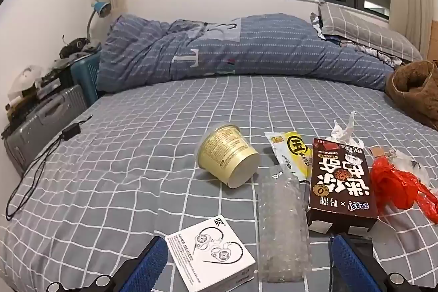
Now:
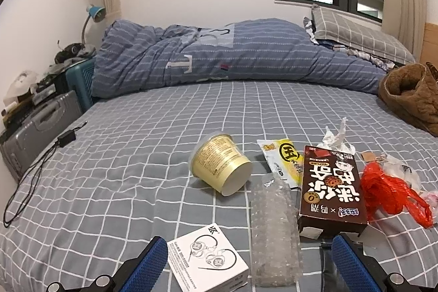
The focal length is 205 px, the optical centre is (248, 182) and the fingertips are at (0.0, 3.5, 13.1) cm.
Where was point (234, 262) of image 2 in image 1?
[241, 256]
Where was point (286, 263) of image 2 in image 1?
[295, 257]
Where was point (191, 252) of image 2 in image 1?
[196, 245]
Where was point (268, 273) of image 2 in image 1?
[276, 268]
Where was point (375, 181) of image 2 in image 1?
[386, 175]
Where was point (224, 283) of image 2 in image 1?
[229, 277]
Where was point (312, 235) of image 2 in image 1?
[321, 229]
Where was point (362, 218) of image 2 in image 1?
[372, 212]
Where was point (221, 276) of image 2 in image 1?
[227, 270]
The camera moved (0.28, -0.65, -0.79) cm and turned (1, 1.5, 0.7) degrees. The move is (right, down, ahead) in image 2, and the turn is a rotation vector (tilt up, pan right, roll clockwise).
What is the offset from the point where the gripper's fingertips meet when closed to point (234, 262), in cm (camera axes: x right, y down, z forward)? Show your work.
Match in image 1: (241, 256)
Lens distortion: small
Without the rotation = (241, 256) rotated by (-1, -1.5, -0.7) degrees = (236, 260)
Parallax in x = 236 - 234 = 2 px, too small to triangulate
Depth ~ 19.2 cm
Right of the camera ~ -1.4 cm
Down from the camera ~ 7.9 cm
From the fingertips = (right, down, depth) - fingertips = (-1.4, 7.9, 19.2) - (0.0, 3.5, 13.1) = (-1.4, 4.4, 6.1) cm
Between the fingers? no
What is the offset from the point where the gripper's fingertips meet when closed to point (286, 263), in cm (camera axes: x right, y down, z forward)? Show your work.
Match in image 1: (295, 257)
Lens distortion: small
Without the rotation = (295, 257) rotated by (-1, -1.5, -0.7) degrees = (291, 260)
Parallax in x = 291 - 286 = 5 px, too small to triangulate
Depth ~ 19.8 cm
Right of the camera ~ 3.9 cm
Down from the camera ~ 8.4 cm
From the fingertips = (right, down, depth) - fingertips = (3.9, 8.4, 19.8) - (0.0, 3.5, 13.1) = (3.9, 4.9, 6.7) cm
Between the fingers? no
